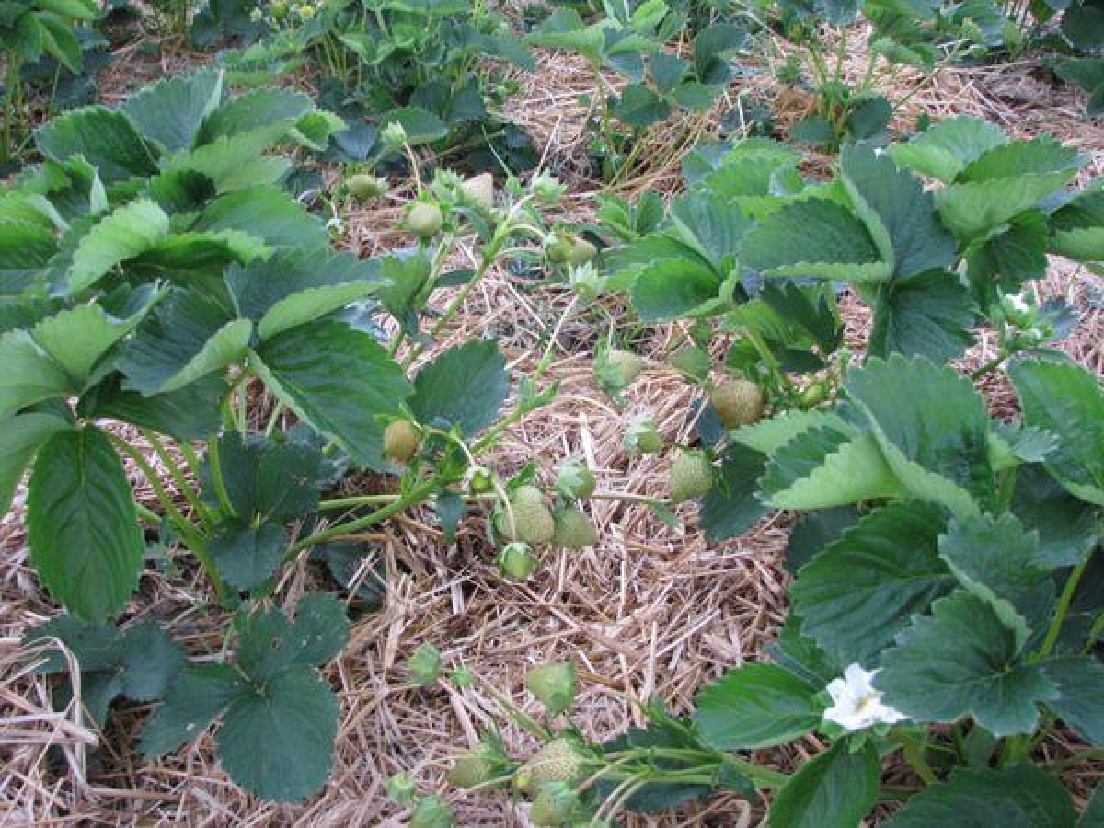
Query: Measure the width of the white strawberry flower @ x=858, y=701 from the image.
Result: ~2.7 cm
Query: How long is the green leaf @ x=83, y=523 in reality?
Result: ~7.7 cm
